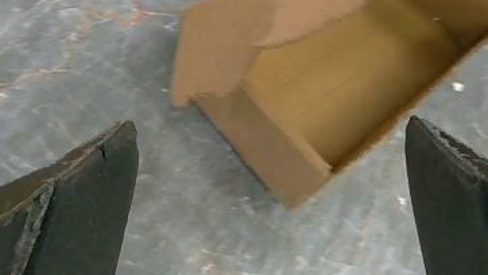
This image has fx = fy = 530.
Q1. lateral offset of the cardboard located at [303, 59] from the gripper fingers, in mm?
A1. right 19 mm

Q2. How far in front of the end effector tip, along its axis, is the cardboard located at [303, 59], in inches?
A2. 5.0 in

